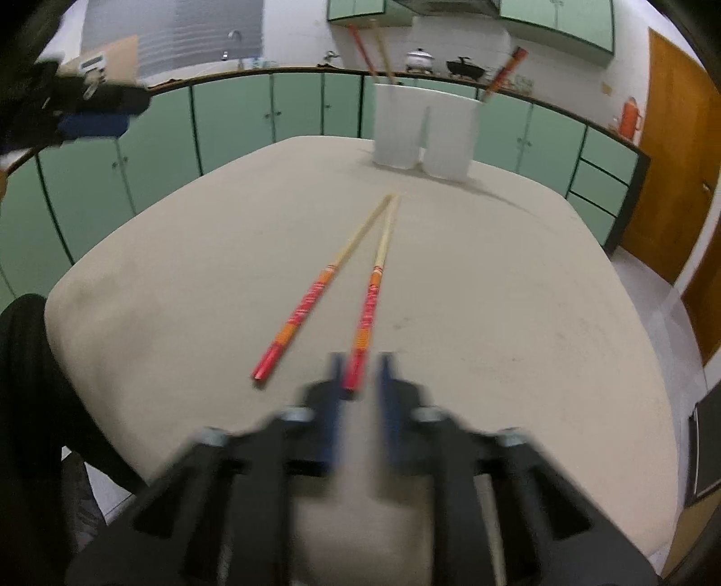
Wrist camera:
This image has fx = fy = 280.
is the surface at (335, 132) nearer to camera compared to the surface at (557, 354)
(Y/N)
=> N
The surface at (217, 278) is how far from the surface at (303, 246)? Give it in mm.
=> approximately 70 mm
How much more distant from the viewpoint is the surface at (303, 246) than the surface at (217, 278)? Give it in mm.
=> approximately 32 mm
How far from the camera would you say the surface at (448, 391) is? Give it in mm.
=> approximately 125 mm
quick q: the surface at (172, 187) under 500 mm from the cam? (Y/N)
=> N
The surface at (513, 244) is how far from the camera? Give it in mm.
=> approximately 234 mm
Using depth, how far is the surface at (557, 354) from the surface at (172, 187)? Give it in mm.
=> approximately 1629 mm
